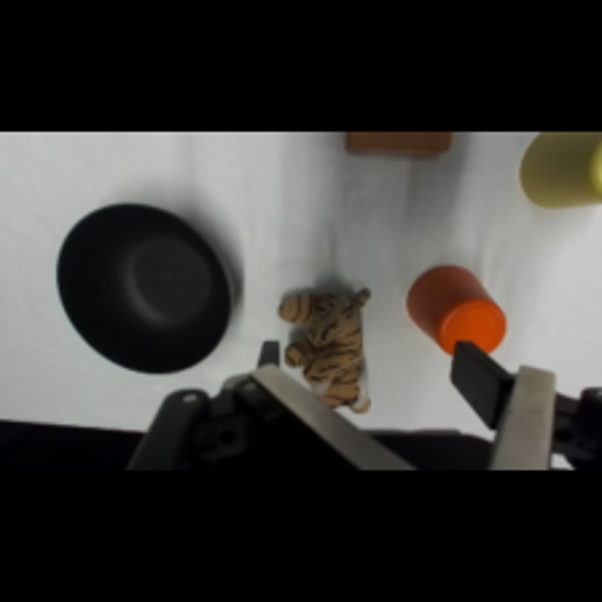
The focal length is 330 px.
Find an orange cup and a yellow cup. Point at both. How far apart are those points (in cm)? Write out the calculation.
Orange cup: at (455, 310), depth ≈ 27.2 cm
Yellow cup: at (565, 167), depth ≈ 25.5 cm
Gap in the image plane ≈ 13.7 cm
Depth gap = 27.2 - 25.5 = 1.7 cm
Straight-line distance = √(gap in the image plane² + depth gap²) = √(13.7² + 1.7²) = 13.8 cm
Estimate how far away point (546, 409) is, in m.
0.09
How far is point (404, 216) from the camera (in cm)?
33.0
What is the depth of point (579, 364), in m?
0.36
